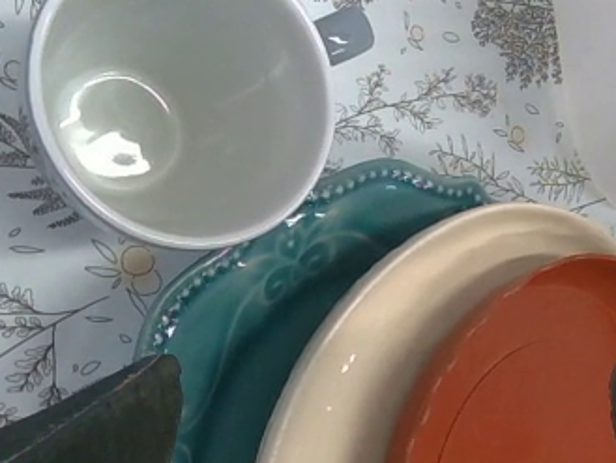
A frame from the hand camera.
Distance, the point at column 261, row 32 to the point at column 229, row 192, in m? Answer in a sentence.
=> From the point at column 261, row 32 to the point at column 229, row 192 it is 0.043 metres.
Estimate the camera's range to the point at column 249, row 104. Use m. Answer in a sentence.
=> The point at column 249, row 104 appears at a camera distance of 0.207 metres.
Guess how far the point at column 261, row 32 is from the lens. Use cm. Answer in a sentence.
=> In this image, the depth of the point at column 261, row 32 is roughly 18.8 centimetres.
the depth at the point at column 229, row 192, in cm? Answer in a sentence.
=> The point at column 229, row 192 sits 20.4 centimetres from the camera.
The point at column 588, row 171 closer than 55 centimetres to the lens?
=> Yes.
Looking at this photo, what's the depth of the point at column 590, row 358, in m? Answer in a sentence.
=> Measured from the camera, the point at column 590, row 358 is 0.273 metres away.
